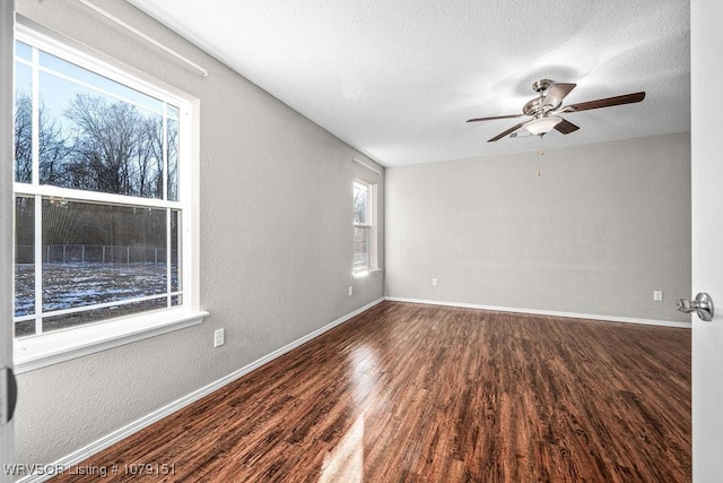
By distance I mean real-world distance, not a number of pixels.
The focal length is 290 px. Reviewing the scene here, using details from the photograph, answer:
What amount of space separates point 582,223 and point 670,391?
8.72 ft

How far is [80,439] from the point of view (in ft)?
4.98

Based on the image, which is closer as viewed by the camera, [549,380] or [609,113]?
[549,380]

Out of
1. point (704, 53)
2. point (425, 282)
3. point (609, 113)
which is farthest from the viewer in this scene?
point (425, 282)

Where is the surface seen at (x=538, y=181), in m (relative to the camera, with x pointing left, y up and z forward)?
(-2.74, 0.93, 4.50)

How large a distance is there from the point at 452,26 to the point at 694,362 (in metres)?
2.10

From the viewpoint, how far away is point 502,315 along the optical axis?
4.52m

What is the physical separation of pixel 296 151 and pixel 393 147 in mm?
1809

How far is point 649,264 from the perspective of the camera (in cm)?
397

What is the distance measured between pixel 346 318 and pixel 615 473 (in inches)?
121

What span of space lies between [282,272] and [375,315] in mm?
2041

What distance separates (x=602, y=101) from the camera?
7.37ft

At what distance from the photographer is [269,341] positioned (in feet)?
9.09

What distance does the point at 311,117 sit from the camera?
3307 mm

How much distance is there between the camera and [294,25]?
74.7 inches

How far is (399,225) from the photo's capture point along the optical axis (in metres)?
5.51

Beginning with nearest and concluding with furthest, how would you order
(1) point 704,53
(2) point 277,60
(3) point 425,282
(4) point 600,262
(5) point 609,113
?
(1) point 704,53 → (2) point 277,60 → (5) point 609,113 → (4) point 600,262 → (3) point 425,282

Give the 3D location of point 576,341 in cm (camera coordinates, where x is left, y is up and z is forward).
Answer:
(-249, -115, 336)

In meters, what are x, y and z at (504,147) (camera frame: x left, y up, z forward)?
(-2.17, 1.42, 4.40)

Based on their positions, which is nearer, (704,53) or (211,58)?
(704,53)

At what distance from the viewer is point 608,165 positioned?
4121 mm

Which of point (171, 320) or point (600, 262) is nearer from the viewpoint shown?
point (171, 320)

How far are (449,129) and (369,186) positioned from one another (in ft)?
6.36
